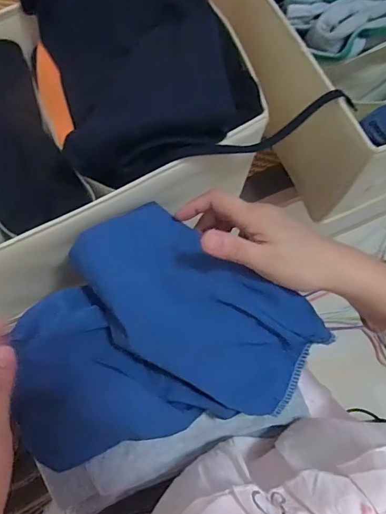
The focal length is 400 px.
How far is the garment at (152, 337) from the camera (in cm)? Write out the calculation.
Edges: (197, 232), (35, 459)
True span: about 23.8 cm
Apparent span = sqrt((197 - 35)^2 + (459 - 232)^2) = 279 px
Depth = focal length * true span / apparent span = 400 * 23.8 / 279 = 34.1 cm
